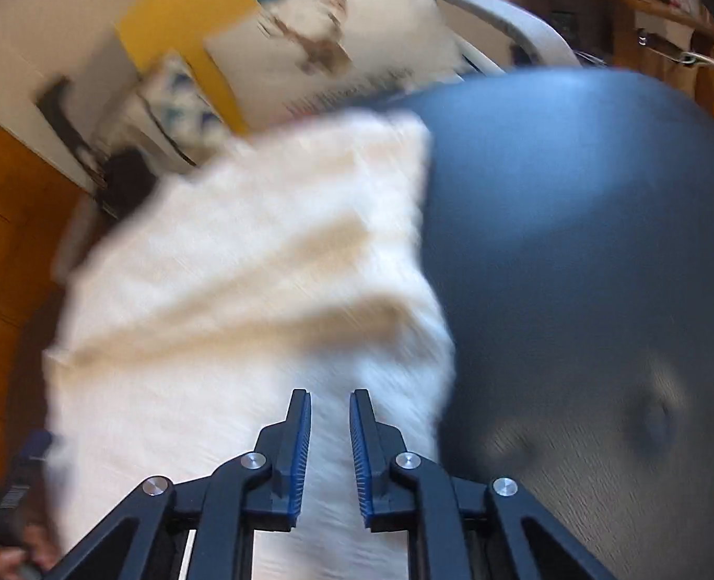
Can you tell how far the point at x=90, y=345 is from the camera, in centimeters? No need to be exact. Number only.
22
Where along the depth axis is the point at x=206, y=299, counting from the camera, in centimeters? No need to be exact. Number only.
18
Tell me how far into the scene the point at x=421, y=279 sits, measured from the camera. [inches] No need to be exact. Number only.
6
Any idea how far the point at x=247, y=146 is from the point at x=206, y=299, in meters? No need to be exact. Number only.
0.17
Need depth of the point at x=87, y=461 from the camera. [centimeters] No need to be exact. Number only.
19
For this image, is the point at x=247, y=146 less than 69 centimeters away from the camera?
yes
